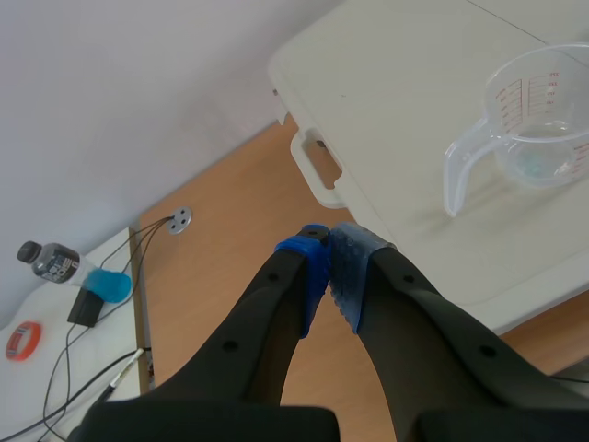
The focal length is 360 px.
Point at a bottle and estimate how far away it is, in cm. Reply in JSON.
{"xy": [56, 262], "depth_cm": 66.3}
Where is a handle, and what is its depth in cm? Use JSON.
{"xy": [328, 197], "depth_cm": 42.7}
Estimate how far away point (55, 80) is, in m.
0.64
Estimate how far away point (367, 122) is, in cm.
44.2
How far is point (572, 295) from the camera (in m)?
0.28
